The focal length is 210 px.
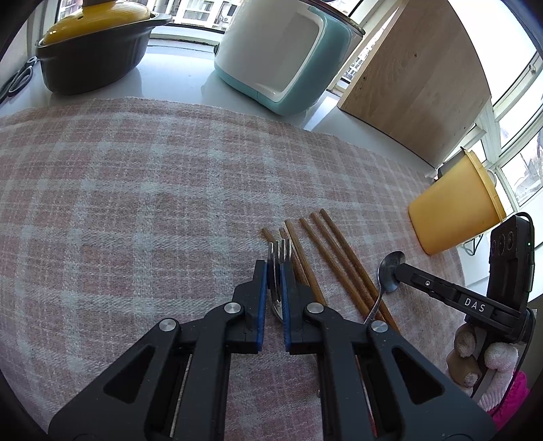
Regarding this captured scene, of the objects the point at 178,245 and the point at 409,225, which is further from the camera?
the point at 409,225

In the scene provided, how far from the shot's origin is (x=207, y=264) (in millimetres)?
118

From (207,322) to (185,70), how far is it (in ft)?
0.946

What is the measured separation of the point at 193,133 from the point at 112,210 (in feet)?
0.310

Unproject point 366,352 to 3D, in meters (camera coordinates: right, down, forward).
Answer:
(0.035, 0.052, 0.060)

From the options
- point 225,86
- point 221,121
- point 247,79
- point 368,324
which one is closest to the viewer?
point 368,324

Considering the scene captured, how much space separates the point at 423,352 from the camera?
15.4cm

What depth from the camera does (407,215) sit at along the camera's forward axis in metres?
0.264

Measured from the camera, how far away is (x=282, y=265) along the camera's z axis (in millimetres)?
114

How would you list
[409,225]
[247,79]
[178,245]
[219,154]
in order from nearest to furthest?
[178,245], [219,154], [247,79], [409,225]

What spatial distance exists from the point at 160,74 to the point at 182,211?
203 mm

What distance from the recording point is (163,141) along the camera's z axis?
14.3 centimetres

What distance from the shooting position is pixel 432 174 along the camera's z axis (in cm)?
51.2

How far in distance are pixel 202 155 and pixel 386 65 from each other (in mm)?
380

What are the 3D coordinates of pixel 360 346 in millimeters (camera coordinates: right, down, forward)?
(33, 49, 61)

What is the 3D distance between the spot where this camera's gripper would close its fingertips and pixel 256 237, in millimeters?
25

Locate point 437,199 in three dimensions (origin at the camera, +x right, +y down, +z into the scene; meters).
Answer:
(0.227, -0.021, 0.221)

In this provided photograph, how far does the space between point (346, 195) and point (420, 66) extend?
0.382 m

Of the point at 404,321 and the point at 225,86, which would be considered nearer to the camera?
the point at 404,321

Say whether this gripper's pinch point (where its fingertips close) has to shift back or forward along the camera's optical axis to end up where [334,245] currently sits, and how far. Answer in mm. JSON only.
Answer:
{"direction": "forward", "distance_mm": 36}

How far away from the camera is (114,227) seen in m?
0.100

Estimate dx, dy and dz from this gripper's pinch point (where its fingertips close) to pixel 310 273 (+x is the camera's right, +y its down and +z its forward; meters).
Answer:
(0.028, 0.008, 0.014)

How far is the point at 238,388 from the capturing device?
87 mm

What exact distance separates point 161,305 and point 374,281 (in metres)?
0.174

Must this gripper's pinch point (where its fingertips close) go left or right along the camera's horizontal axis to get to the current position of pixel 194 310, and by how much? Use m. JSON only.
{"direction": "left", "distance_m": 0.042}

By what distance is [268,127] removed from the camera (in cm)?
21.0

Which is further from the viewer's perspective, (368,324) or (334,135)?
(334,135)
